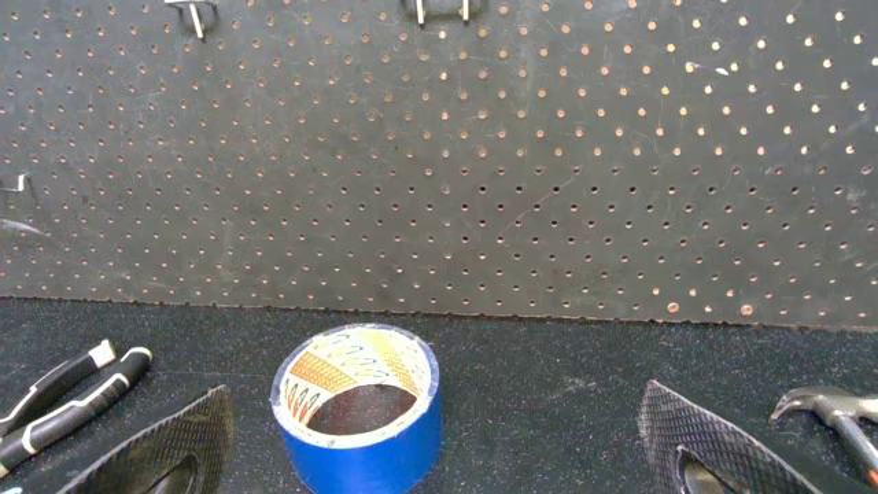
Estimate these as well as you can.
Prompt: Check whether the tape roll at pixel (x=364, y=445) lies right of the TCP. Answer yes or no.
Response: No.

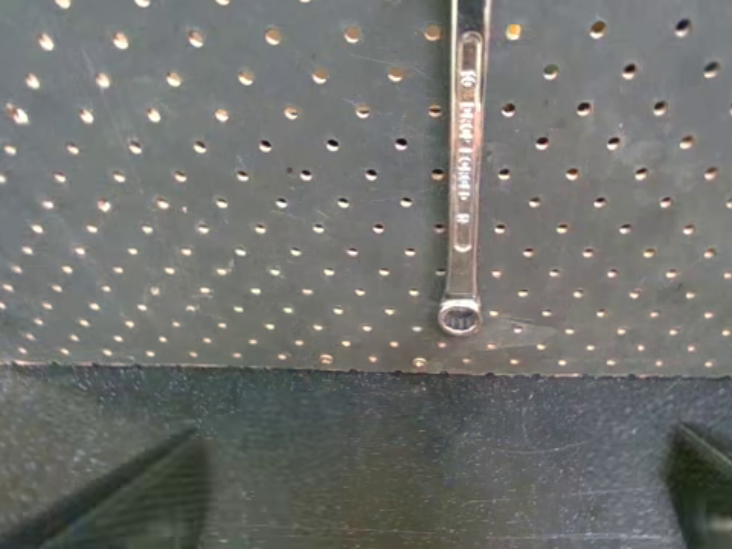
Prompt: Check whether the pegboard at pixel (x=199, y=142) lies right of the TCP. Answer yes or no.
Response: No.

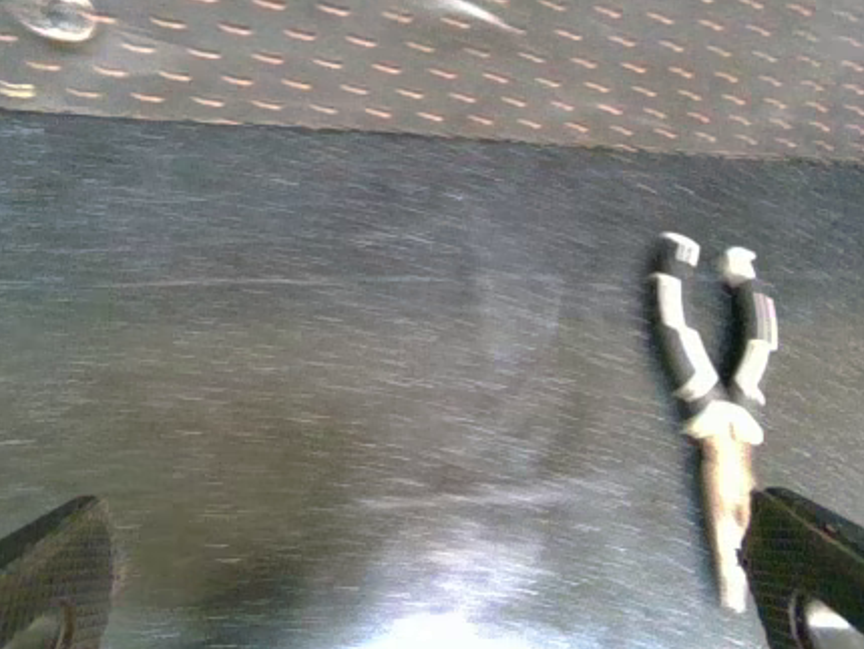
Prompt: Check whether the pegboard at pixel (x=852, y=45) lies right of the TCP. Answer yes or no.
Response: Yes.

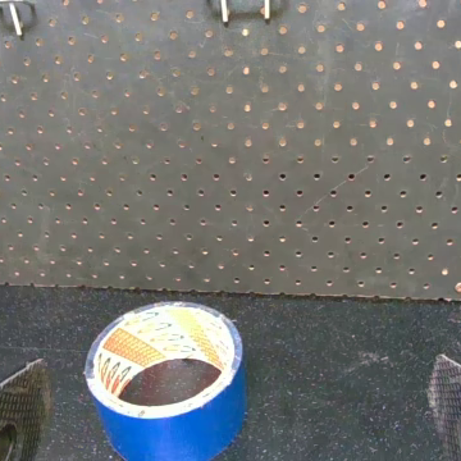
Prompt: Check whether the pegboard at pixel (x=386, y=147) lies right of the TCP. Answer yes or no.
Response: Yes.

